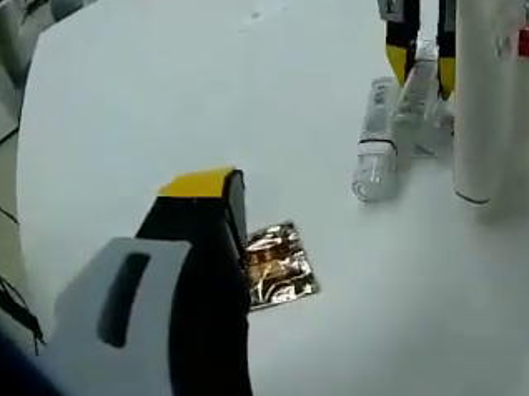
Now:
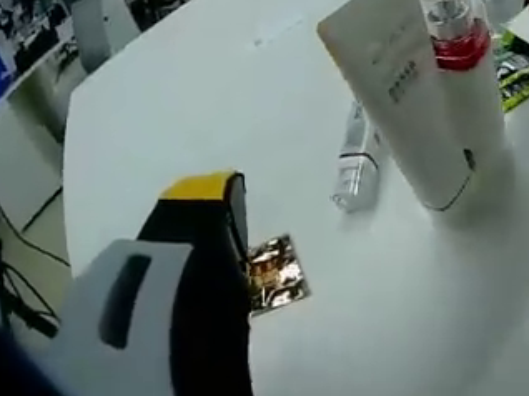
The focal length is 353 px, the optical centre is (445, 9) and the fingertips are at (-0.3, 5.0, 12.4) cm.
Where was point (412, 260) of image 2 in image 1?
[440, 257]
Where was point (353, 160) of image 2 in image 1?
[374, 147]
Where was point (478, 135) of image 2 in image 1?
[525, 130]
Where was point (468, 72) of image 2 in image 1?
out of view
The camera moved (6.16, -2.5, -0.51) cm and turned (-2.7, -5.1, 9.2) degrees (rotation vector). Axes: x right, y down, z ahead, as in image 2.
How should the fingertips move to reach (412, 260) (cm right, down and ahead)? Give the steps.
Same point in image 1: (440, 257)
Lens distortion: too large to triangulate
Estimated depth ≈ 20.1 cm
Right of the camera ≈ -2.3 cm
Down from the camera ≈ 17.6 cm
From the fingertips = (right, down, depth) - fingertips = (-2.3, 17.6, 20.1) - (-0.3, 5.0, 12.4) = (-2.0, 12.6, 7.7) cm
Is that point where the fingertips would close? no
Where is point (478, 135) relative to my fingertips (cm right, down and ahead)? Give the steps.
Same point in image 1: (525, 130)
Lens distortion: small
Without the rotation = (525, 130) rotated by (2.7, 5.1, -9.2) degrees = (575, 98)
Parallax in x = 575 - 478 = 97 px
Pixels from centre = 575 - 445 = 130 px
Depth = (focal length · move right - pixels from centre · move ahead) / parallax = (353 · 6.16 - 130 · (-0.51)) / 97 = (2174.48 - (-66.3)) / 97 = 2240.78 / 97 = 23.1 cm
Right of the camera ≈ 2.2 cm
Down from the camera ≈ 8.7 cm
From the fingertips = (right, down, depth) - fingertips = (2.2, 8.7, 23.1) - (-0.3, 5.0, 12.4) = (2.5, 3.7, 10.7) cm
Is that point where the fingertips would close? no
